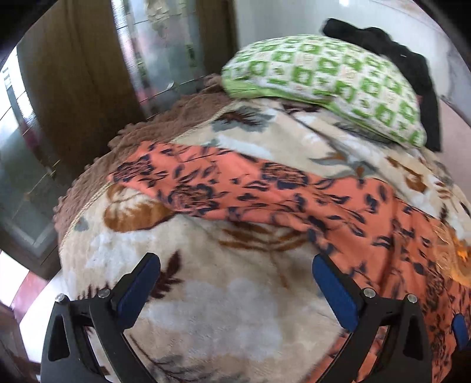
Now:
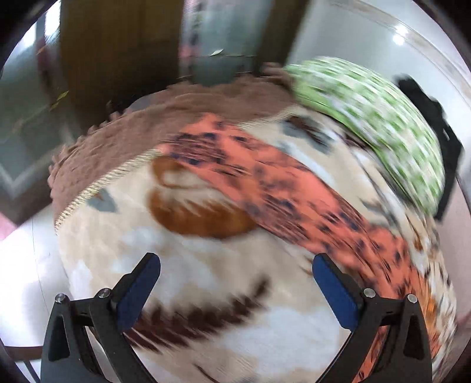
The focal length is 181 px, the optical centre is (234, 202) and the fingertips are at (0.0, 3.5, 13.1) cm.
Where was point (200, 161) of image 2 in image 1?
[132, 178]
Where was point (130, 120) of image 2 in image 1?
[95, 167]
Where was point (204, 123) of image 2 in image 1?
[140, 150]
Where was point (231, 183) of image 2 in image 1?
[151, 186]
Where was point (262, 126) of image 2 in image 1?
[193, 132]
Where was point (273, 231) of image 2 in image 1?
[185, 212]
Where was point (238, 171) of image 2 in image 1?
[159, 175]
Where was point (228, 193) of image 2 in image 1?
[149, 193]
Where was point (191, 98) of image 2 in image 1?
[134, 135]
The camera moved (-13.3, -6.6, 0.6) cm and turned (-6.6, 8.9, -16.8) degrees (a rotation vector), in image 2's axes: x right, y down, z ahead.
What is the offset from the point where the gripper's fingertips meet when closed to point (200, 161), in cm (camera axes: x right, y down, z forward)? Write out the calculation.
In image 1: (132, 178)
Lens distortion: too large to triangulate
Depth by eye ≈ 20.6 cm
Right of the camera ≈ -4.0 cm
Down from the camera ≈ -4.8 cm
From the fingertips = (right, down, depth) - fingertips = (-4.0, -4.8, 20.6) - (0.0, 3.5, 13.1) = (-4.0, -8.3, 7.5) cm
Would closing now pinch that exact spot? no
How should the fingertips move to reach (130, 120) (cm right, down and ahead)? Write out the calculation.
In image 1: (95, 167)
Lens distortion: too large to triangulate
Depth by eye ≈ 22.6 cm
Right of the camera ≈ -16.3 cm
Down from the camera ≈ -12.8 cm
From the fingertips = (right, down, depth) - fingertips = (-16.3, -12.8, 22.6) - (0.0, 3.5, 13.1) = (-16.3, -16.3, 9.5) cm
Would closing now pinch that exact spot? no
